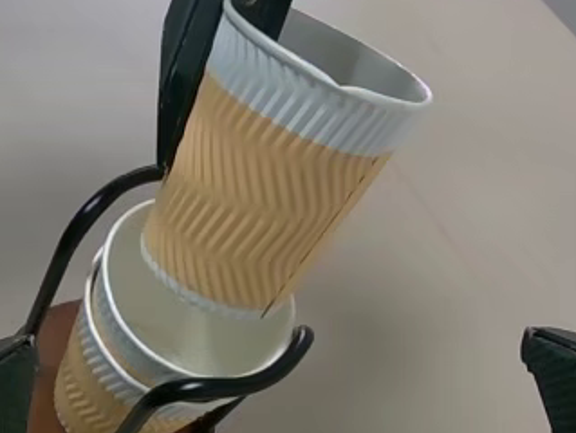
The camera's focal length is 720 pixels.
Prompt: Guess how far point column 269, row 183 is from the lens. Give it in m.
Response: approximately 0.197 meters

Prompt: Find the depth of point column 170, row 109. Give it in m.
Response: approximately 0.228 meters

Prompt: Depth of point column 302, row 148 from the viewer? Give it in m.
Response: approximately 0.190 meters

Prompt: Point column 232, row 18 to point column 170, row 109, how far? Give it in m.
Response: approximately 0.048 meters

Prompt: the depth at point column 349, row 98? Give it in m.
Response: approximately 0.182 meters

